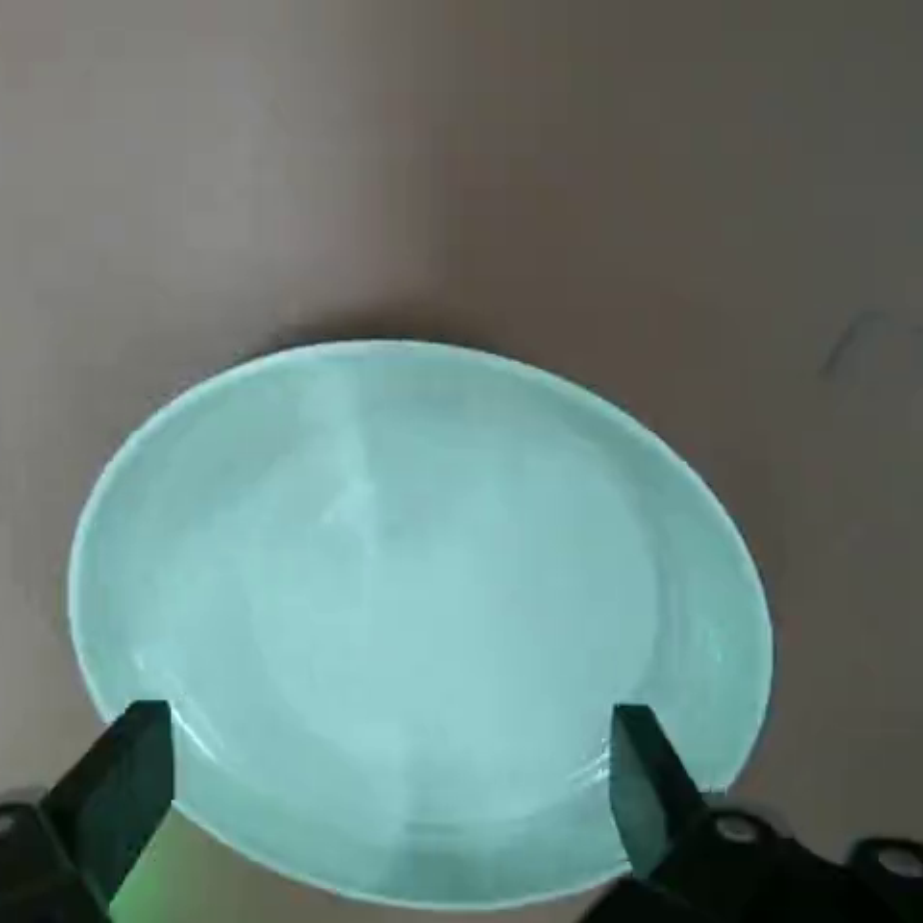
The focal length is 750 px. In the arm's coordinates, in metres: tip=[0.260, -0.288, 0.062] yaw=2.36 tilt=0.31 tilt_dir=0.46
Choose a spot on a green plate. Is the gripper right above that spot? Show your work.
Green plate: at (418, 616)
Where the gripper would land: (434, 555)
Error right in the picture ≈ -0.006 m
Error up in the picture ≈ -0.021 m
Picture right, in the arm's axes = (cos(yaw), sin(yaw)) = (cos(2.36), sin(2.36)) = (-0.710, 0.704)
Picture up, in the arm's axes = (-sin(yaw), cos(yaw)) = (-0.704, -0.710)
Move = error right * picture right + error up * picture up = -0.006 * (-0.710, 0.704) + (-0.021) * (-0.704, -0.710) = (0.019, 0.011) m
New position = tip + move = (0.260, -0.288) + (0.019, 0.011) = (0.279, -0.277) m
Distance to move = sqrt(0.019^2 + 0.011^2) = 0.022 m
Lined up (within 0.02 m)? 0.022 >= 0.02, so no
